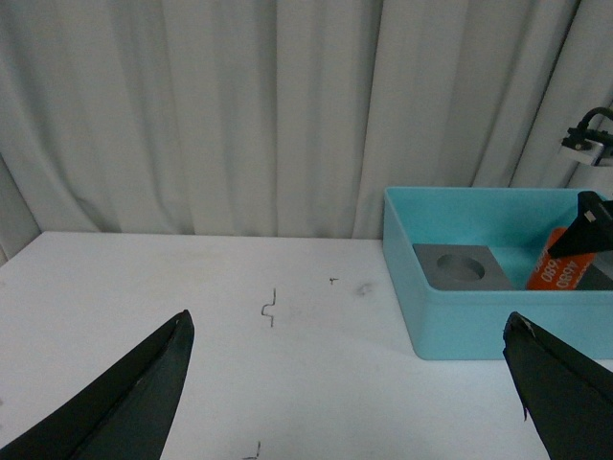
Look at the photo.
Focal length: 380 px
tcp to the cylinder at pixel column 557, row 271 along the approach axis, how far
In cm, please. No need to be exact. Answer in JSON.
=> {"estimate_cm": 27}
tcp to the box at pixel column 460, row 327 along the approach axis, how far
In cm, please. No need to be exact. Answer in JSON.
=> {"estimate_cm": 21}
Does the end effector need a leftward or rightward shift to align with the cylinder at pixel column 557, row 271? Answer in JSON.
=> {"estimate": "right"}
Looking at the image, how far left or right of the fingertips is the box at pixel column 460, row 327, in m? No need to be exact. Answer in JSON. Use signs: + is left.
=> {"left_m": -0.15}
